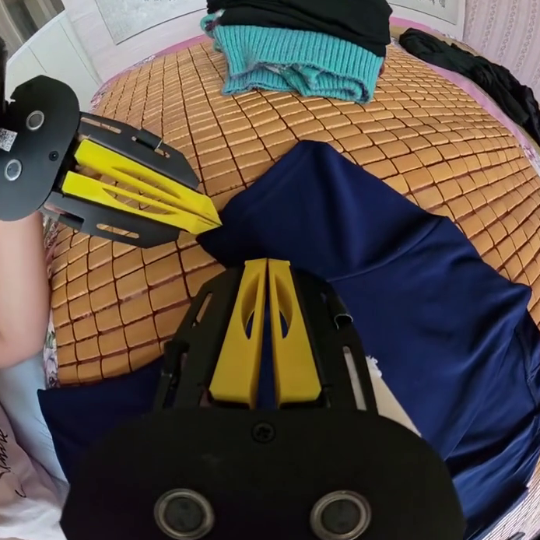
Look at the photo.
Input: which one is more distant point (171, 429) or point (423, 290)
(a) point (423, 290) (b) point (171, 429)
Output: (a) point (423, 290)
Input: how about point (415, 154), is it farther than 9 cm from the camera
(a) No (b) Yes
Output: (b) Yes
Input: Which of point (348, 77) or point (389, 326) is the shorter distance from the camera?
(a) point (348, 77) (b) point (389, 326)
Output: (b) point (389, 326)
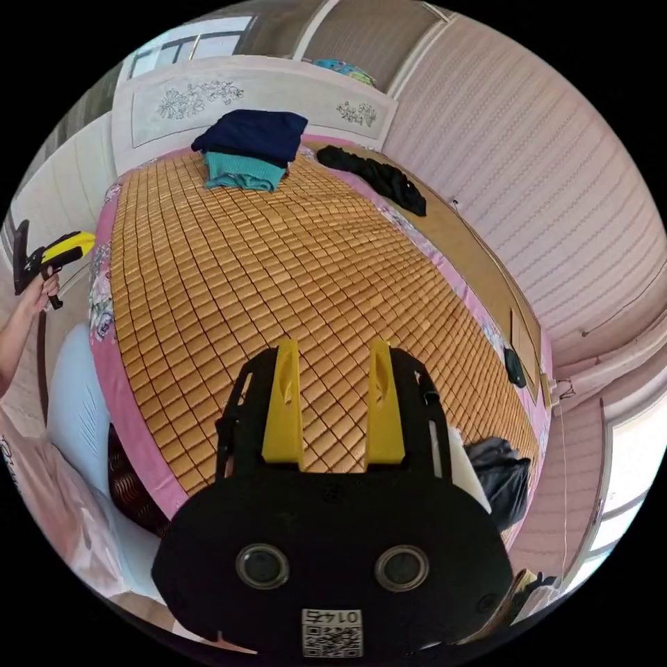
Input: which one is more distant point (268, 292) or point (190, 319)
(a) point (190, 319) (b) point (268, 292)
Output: (b) point (268, 292)
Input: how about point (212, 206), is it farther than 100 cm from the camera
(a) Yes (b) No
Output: (b) No
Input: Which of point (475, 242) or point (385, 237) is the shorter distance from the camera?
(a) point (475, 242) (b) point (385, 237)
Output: (b) point (385, 237)
